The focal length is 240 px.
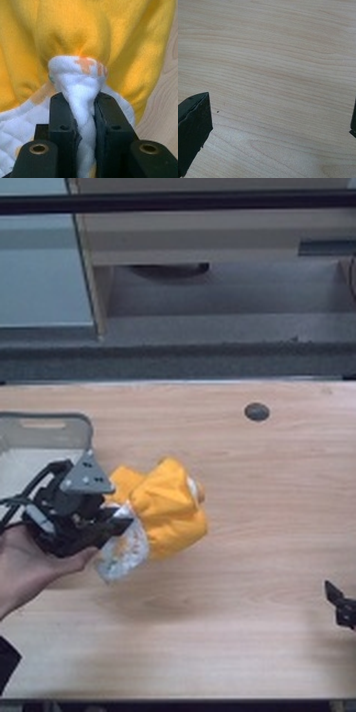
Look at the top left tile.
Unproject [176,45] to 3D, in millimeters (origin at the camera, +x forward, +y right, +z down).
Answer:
(353, 119, -60)

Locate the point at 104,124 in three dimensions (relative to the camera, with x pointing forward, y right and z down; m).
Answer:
(0.079, 0.005, 0.012)

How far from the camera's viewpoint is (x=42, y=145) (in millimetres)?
70

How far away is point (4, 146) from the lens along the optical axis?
0.11m

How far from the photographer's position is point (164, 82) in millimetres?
327

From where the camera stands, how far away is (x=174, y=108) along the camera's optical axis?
0.31 metres

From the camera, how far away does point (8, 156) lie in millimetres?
105

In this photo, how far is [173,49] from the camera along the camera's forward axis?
34.9cm

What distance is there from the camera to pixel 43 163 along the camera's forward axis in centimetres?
6.3

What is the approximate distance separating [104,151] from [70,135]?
0.01m

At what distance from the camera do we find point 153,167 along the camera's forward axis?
0.07m

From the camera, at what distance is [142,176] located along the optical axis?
0.06 metres

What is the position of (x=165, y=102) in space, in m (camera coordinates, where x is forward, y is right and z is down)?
(0.315, 0.094, 0.018)
